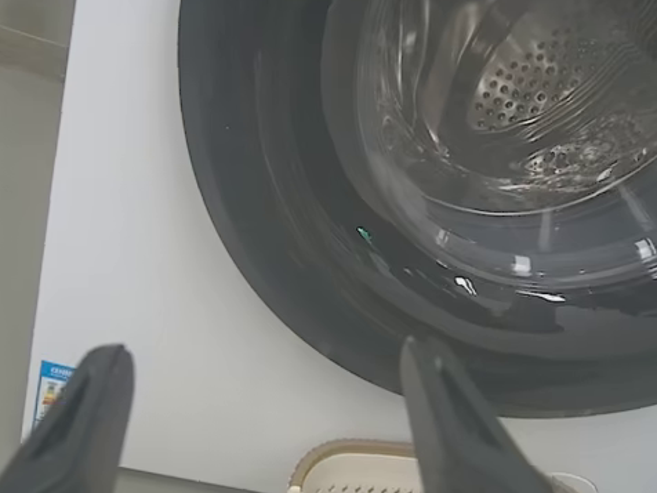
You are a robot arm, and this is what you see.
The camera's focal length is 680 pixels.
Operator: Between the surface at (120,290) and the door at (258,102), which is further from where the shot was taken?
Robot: surface at (120,290)
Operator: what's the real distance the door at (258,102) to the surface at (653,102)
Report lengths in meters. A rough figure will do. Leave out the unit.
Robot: 0.26
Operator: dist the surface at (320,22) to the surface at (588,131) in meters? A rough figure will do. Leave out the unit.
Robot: 0.21
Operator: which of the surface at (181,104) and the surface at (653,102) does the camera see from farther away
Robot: surface at (653,102)
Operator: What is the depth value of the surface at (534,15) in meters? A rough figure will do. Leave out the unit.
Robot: 0.41
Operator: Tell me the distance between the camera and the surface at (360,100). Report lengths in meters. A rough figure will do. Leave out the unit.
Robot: 0.41
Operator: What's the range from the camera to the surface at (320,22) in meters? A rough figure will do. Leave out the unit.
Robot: 0.36
